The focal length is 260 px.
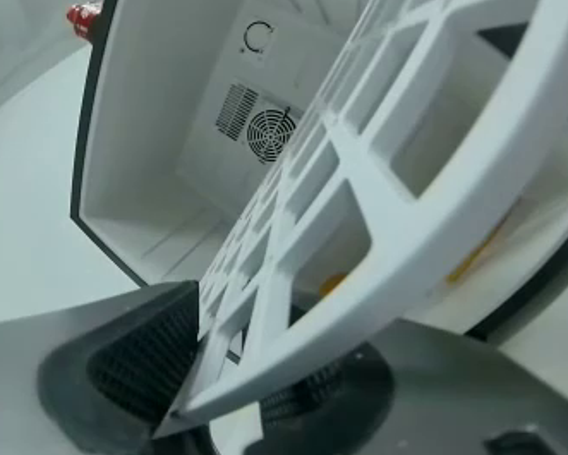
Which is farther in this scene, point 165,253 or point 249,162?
point 249,162

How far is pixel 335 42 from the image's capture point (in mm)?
290

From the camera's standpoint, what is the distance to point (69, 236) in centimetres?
76.1

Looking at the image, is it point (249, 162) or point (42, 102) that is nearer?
point (249, 162)

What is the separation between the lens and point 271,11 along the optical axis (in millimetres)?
281

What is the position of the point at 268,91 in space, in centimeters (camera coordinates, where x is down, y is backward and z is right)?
(-19.7, -34.5, -1.7)

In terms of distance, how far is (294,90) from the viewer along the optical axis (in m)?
0.336

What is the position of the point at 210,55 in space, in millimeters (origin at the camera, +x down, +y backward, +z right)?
(-249, -312, -101)

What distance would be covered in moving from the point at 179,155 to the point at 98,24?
28.7 centimetres

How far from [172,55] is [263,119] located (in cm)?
16.3

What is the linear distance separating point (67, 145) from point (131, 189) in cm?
88.2

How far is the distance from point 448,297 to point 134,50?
15.69 inches

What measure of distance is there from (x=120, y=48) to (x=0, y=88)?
1.855 metres

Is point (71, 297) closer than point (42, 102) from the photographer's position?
Yes

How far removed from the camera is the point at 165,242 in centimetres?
35.4

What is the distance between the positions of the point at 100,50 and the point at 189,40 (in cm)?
12.5

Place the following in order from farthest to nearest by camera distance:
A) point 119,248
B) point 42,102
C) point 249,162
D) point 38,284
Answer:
point 42,102
point 38,284
point 249,162
point 119,248

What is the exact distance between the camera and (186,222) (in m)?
0.400

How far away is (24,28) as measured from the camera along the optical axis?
89.2cm

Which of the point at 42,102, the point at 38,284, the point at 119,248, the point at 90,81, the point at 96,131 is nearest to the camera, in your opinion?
the point at 90,81

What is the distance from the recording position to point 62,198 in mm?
783

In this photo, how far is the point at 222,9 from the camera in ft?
0.849

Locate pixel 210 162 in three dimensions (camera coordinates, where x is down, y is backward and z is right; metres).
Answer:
(-0.112, -0.430, -0.128)
